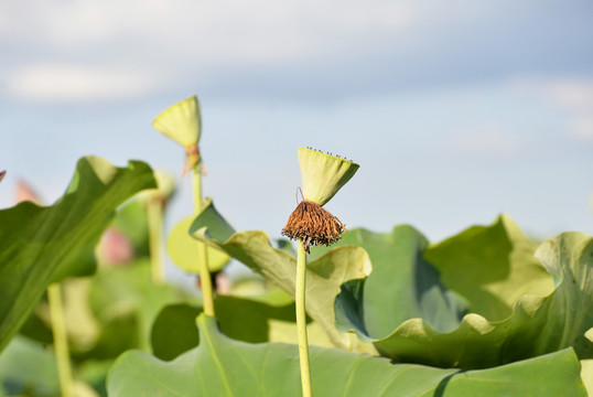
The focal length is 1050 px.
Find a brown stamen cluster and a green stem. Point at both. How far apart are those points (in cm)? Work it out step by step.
Brown stamen cluster: pixel (313, 225), depth ≈ 121.9 cm
Green stem: pixel (202, 247), depth ≈ 169.9 cm
Difference across the image ≈ 17.9 cm
Depth difference = 169.9 − 121.9 = 48.0 cm
Total distance = √(difference across the image² + depth difference²) = √(17.9² + 48.0²) = 51.2 cm
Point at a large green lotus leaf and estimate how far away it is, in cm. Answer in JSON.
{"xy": [287, 269], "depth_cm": 157.9}
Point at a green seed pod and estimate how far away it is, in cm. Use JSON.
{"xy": [316, 196], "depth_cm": 123.5}
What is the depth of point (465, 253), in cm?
198.4
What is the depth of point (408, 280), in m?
1.852
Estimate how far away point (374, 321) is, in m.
1.745
